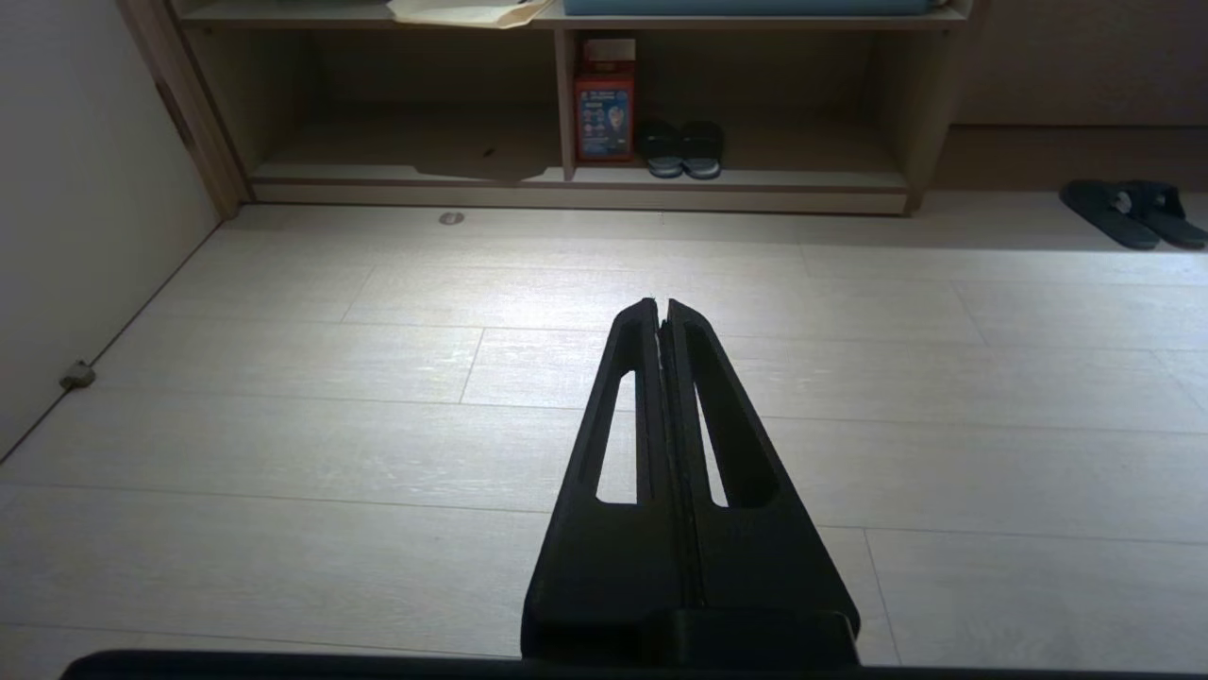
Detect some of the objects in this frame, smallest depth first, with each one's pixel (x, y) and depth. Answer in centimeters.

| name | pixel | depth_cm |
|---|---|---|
| black slipper | [1157, 206] | 139.2 |
| red box | [604, 84] | 139.3 |
| black slipper | [1096, 201] | 142.0 |
| black slipper | [658, 143] | 149.9 |
| black slipper | [702, 143] | 150.1 |

